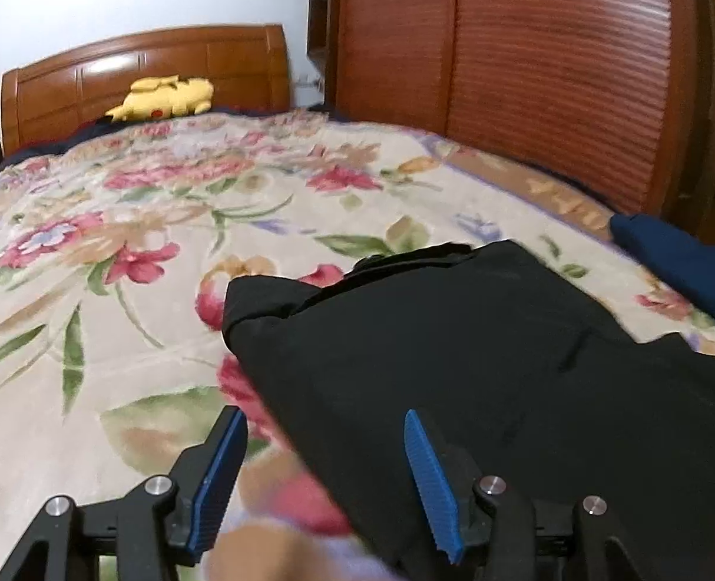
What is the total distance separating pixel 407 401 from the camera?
15.2cm

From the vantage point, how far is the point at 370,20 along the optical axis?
3.816 feet

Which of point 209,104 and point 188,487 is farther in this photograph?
point 209,104

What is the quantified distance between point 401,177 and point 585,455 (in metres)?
0.624

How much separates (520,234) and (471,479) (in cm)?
48.9

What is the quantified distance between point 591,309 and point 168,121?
1531 mm

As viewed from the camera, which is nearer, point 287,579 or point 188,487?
point 188,487

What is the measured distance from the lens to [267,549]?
13.7cm

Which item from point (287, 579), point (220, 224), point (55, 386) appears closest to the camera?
point (287, 579)

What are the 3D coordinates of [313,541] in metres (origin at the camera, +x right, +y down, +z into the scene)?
(-0.020, 0.121, 0.144)

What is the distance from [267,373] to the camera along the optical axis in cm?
19.6

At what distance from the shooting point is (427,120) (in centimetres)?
109.8

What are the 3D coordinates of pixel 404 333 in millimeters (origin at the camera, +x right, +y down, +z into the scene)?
(24, 22, 181)

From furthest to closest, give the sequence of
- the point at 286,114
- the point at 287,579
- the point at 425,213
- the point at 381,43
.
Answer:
the point at 286,114 > the point at 381,43 > the point at 425,213 > the point at 287,579

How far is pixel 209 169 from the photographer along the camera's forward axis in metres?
0.727

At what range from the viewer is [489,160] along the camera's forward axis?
0.693 metres

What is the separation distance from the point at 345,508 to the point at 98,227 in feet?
1.749

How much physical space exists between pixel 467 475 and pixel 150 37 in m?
1.944

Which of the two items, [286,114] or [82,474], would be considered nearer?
[82,474]

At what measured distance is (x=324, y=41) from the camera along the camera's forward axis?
1609 millimetres

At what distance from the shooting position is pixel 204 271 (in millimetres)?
357

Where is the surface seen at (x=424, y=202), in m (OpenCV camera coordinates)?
(0.109, -0.142, 0.567)

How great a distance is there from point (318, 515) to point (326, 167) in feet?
2.161
